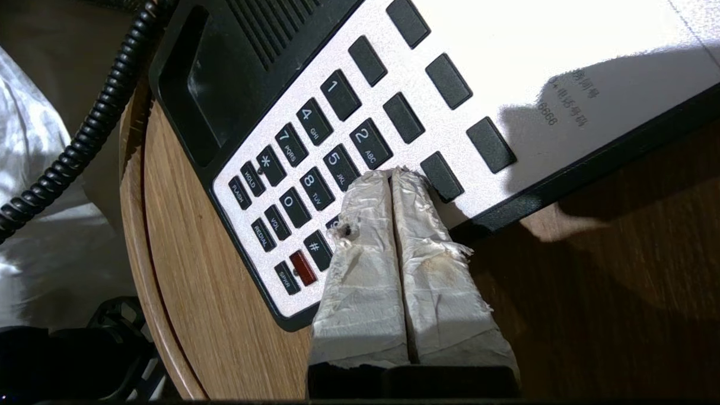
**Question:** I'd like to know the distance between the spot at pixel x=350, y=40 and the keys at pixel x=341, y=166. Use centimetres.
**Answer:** ~4.1 cm

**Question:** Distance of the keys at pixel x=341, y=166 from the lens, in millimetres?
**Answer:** ~134 mm

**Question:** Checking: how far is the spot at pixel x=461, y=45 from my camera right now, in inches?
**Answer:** ~4.1 in

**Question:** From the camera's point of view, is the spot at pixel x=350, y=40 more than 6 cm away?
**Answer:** Yes

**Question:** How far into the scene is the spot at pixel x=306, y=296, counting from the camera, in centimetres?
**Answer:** ~16.4 cm

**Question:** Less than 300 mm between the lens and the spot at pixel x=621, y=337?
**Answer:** Yes

